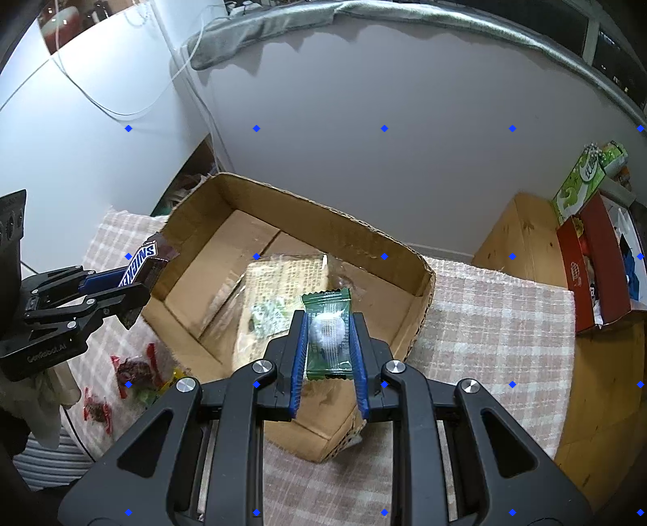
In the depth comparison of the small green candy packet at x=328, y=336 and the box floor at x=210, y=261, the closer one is the small green candy packet.
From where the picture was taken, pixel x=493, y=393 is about 6.5 inches away.
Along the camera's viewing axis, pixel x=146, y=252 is 6.0 inches out.
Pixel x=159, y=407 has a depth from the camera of 2.0 inches.
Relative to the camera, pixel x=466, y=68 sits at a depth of 13.0 inches.
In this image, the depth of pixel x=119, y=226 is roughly 13.4 inches.
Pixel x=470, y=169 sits 21.7 inches from the camera.
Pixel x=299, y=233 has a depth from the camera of 10.0 inches.
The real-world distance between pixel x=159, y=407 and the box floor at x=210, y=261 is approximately 9.2 inches.
